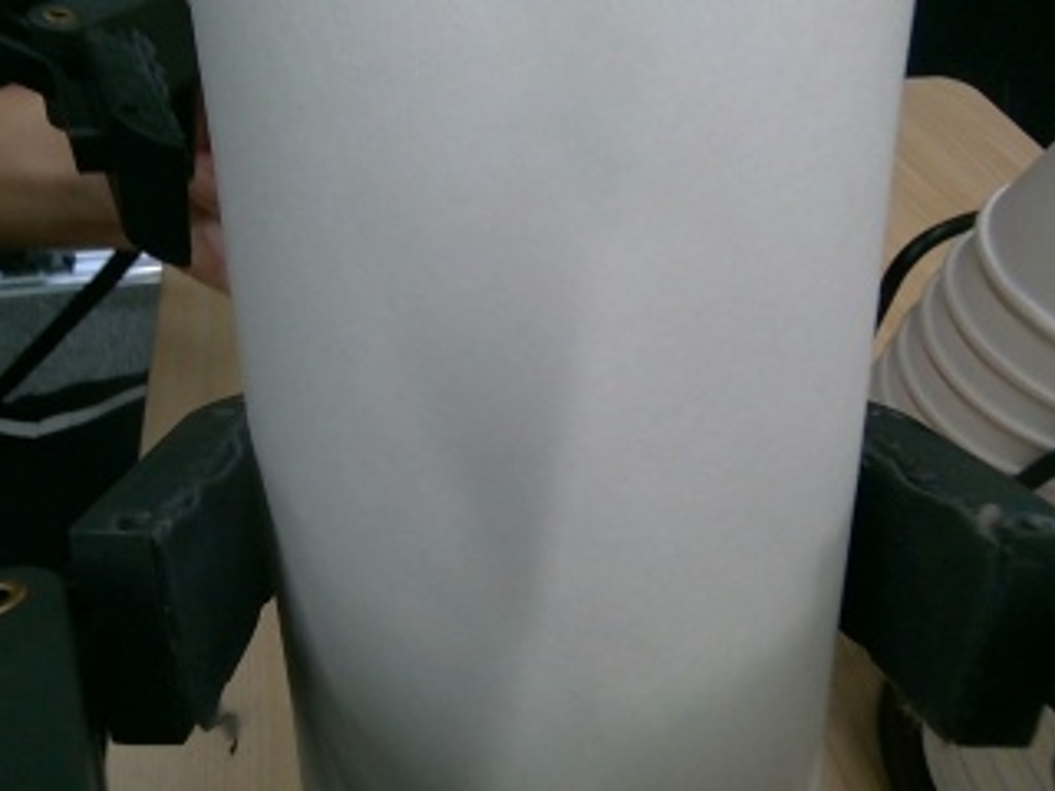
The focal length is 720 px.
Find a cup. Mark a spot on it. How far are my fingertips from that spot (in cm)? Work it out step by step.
Where the fingertips would meet: at (536, 436), depth ≈ 11.2 cm
Cup: at (548, 397), depth ≈ 5.7 cm
Ahead = object depth - fingertip depth = 5.7 - 11.2 = -5.5 cm
Right of the fingertips ≈ -0.3 cm
Down from the fingertips ≈ -0.6 cm
Straight-line distance = sqrt(ahead^2 + right^2 + down^2) = sqrt((-5.5)^2 + (-0.3)^2 + (-0.6)^2) = 5.5 cm
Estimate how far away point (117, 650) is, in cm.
6.7
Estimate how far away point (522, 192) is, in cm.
5.2
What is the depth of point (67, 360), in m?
1.126
